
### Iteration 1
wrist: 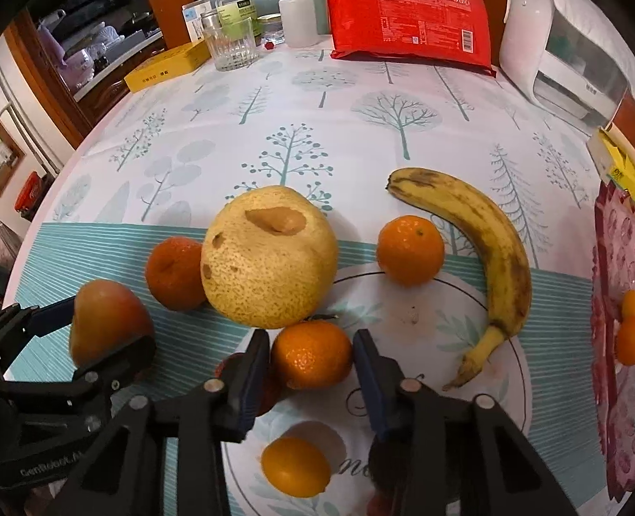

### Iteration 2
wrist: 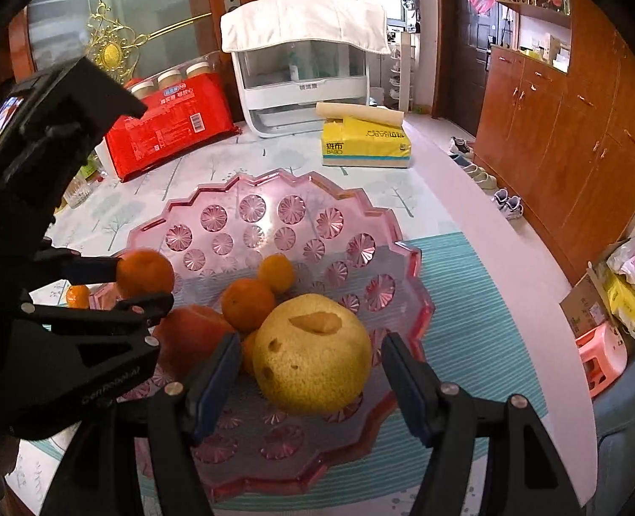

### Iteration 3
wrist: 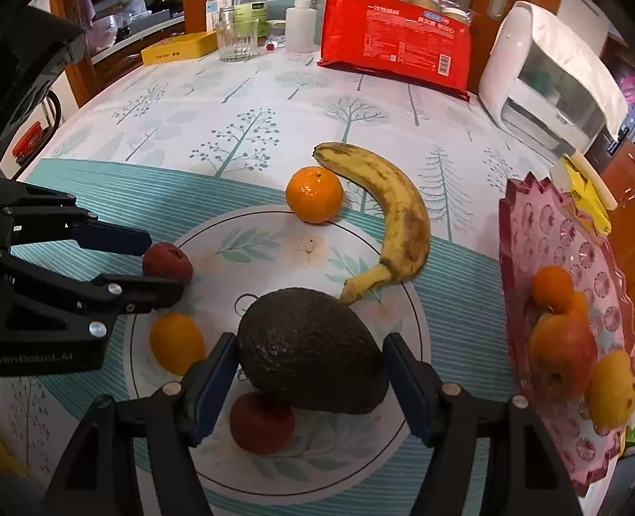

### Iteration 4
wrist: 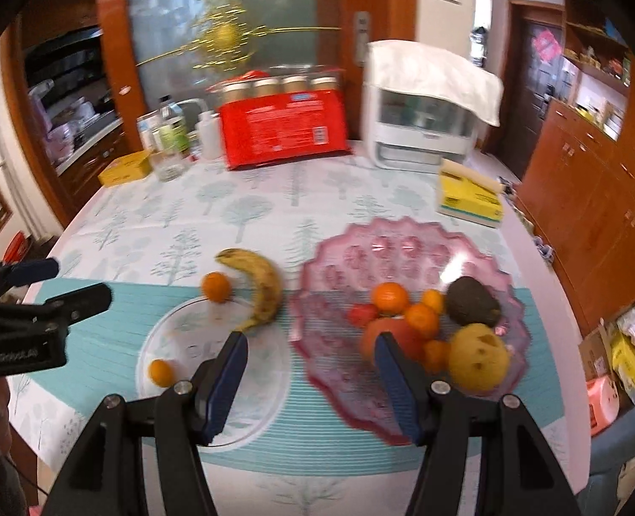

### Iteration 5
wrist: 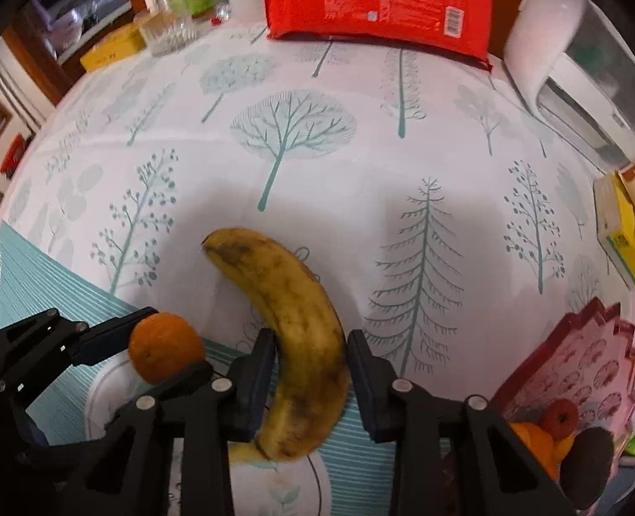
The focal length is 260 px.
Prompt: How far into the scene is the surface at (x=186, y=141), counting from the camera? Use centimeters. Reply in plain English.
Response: 18.5 centimetres.

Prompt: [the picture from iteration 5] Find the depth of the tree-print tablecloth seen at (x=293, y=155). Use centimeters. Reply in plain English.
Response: It's roughly 17.8 centimetres from the lens.

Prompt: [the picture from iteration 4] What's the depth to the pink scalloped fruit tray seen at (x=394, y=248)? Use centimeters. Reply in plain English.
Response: The camera is 33.7 centimetres from the pink scalloped fruit tray seen at (x=394, y=248).

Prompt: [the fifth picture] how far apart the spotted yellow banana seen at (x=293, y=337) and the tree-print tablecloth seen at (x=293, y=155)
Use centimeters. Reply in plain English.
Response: Approximately 12.8 centimetres.

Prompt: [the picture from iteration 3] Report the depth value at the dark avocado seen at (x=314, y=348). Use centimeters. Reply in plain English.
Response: Depth: 9.5 centimetres.

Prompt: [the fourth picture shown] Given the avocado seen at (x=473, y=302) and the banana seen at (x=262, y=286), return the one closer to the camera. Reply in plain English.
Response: It's the avocado.

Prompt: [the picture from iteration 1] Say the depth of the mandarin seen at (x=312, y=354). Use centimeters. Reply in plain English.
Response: That's 10.6 centimetres.

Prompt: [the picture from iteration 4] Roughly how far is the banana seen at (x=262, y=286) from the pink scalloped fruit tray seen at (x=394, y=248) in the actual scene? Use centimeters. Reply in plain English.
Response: Looks like 18.0 centimetres.

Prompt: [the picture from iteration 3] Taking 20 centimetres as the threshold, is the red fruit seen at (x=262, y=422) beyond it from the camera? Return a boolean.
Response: false

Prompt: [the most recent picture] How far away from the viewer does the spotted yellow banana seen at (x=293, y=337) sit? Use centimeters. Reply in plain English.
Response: The spotted yellow banana seen at (x=293, y=337) sits about 11.4 centimetres away.

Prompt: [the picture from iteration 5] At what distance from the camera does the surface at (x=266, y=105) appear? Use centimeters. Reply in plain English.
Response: The depth is 19.5 centimetres.

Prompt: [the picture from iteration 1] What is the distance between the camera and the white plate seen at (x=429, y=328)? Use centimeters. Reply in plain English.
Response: The depth is 14.1 centimetres.

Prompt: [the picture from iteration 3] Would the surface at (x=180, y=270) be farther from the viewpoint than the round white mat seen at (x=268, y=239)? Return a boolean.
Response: false

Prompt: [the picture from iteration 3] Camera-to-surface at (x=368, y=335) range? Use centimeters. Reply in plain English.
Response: Looks like 10.8 centimetres.

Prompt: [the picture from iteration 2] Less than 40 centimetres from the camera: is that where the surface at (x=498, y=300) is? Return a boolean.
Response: true

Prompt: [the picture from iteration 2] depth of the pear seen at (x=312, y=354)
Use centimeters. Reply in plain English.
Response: The pear seen at (x=312, y=354) sits about 11.2 centimetres away.

